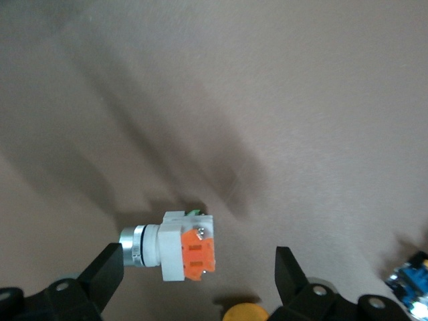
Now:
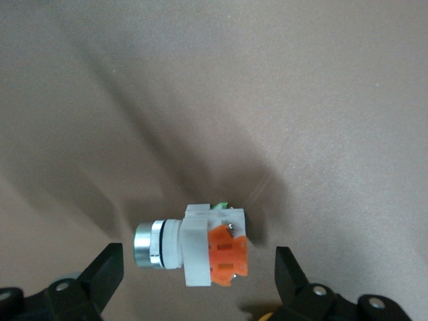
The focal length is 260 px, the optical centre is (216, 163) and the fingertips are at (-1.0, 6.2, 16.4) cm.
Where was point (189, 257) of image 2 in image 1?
[165, 256]
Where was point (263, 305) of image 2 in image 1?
[231, 297]
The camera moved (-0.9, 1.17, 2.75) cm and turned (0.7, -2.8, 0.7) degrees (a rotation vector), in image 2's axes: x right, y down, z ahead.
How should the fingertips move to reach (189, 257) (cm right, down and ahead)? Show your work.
Same point in image 1: (165, 256)
Lens distortion: small
Without the rotation = (165, 256) rotated by (-0.7, 2.8, -0.7) degrees = (179, 259)
Parallax in x = 179 - 189 = -10 px
Pixels from centre = 179 - 216 = -37 px
Depth = (focal length * move right - pixels from centre * move ahead) / parallax = (260 * (-0.9) - (-37) * 2.75) / (-10) = (-234 - (-101.75)) / (-10) = -132.25 / (-10) = 13.2 cm
Right of the camera = (x - centre x) * depth / focal length = (189 - 216) * 13.2 / 260 = -1.4 cm
Down from the camera = (y - centre y) * depth / focal length = (257 - 163) * 13.2 / 260 = 4.8 cm
From the fingertips = (right, down, depth) - fingertips = (-1.4, 4.8, 13.2) - (-1.0, 6.2, 16.4) = (-0.4, -1.4, -3.2) cm
Between the fingers? maybe
